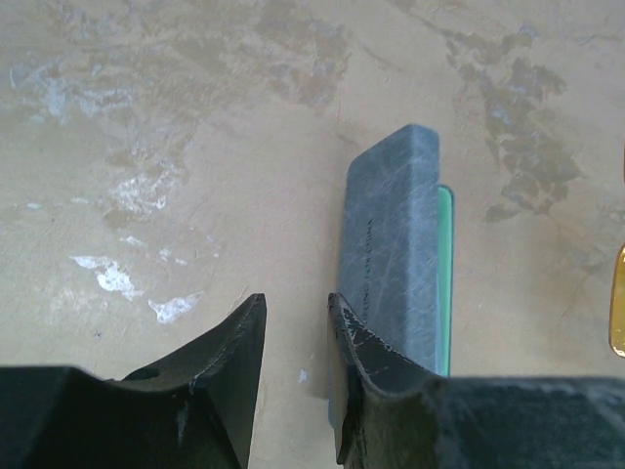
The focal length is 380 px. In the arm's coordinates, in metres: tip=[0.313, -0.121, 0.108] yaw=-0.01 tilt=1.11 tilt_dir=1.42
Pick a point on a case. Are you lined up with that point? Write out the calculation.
Case: at (391, 264)
Where the gripper would land, going straight down: (262, 315)
Error right in the image ≈ 0.052 m
Error up in the image ≈ 0.021 m
Image right, in the arm's axes = (cos(yaw), sin(yaw)) = (cos(-0.01), sin(-0.01)) = (1.000, -0.010)
Image up, in the arm's axes = (-sin(yaw), cos(yaw)) = (0.010, 1.000)
Move = error right × image right + error up × image up = 0.052 × (1.000, -0.010) + 0.021 × (0.010, 1.000) = (0.052, 0.020) m
Goal = tip + move = (0.313, -0.121) + (0.052, 0.020) = (0.365, -0.101) m
Length of the move = √(0.052² + 0.020²) = 0.056 m
Lined up (within 0.02 m)? 0.056 ≥ 0.02, so no
